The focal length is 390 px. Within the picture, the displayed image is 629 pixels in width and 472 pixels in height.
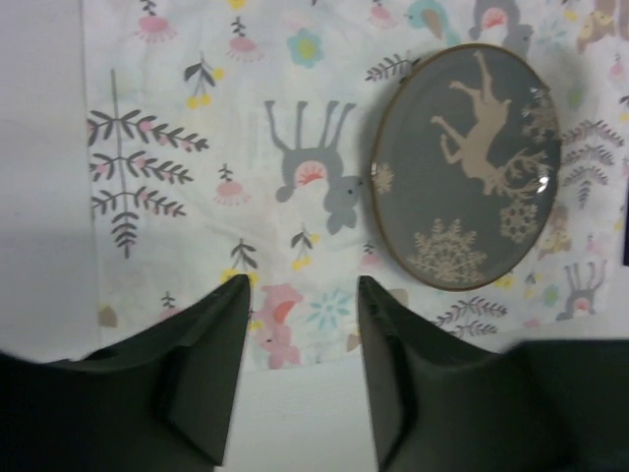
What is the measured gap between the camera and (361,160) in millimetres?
306

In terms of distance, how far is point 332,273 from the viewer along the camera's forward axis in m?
0.317

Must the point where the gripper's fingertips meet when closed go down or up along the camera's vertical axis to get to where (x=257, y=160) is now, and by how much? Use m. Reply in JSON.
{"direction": "up", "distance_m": 0.074}

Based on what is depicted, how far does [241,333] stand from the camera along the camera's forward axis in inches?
5.18

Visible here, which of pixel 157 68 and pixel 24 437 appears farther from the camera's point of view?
pixel 157 68

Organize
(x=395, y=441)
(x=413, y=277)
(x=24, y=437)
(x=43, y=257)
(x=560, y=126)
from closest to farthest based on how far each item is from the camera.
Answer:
(x=24, y=437) → (x=395, y=441) → (x=43, y=257) → (x=413, y=277) → (x=560, y=126)

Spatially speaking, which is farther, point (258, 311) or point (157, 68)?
point (258, 311)

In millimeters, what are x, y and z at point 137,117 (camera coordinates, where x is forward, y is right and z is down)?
(244, -116, -79)

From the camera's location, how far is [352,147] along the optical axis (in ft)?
0.987

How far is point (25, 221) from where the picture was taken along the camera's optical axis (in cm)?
23.3

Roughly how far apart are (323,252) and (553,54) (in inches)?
11.76

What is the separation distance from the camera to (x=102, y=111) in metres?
0.237

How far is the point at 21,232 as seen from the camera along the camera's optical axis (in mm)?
233

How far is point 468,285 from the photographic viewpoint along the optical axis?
0.354 metres

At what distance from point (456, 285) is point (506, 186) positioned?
0.356 ft

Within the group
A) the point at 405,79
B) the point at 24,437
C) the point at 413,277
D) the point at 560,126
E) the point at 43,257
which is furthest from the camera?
the point at 560,126

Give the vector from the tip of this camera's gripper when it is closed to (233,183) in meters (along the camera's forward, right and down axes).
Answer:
(0.122, -0.053, -0.057)

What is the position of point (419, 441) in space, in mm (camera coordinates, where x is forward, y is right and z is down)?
(65, 17, 34)

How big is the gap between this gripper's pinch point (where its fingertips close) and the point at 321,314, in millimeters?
178

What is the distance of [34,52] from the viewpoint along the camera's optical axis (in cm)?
22.0

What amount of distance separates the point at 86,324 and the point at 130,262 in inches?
1.99

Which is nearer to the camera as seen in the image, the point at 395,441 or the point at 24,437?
the point at 24,437

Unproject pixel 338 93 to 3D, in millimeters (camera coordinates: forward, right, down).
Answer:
(289, 16, -111)

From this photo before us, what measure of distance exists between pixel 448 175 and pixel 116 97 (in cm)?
26.3

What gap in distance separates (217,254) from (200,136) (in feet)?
0.273

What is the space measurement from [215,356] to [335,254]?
21.7 centimetres

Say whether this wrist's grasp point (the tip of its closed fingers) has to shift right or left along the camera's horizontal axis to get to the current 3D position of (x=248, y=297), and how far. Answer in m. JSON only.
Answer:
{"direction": "left", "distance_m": 0.021}
